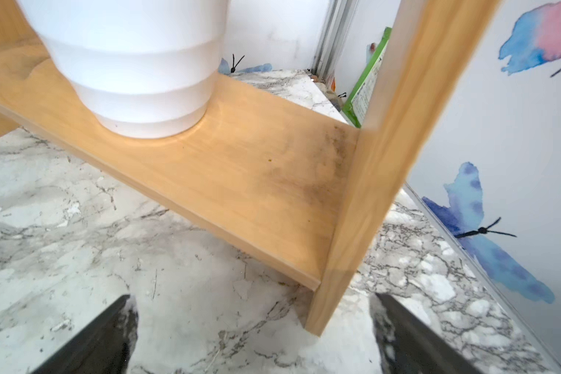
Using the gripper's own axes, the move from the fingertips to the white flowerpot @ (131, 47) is 5.9 centimetres left, 8.4 centimetres up and 7.2 centimetres forward.
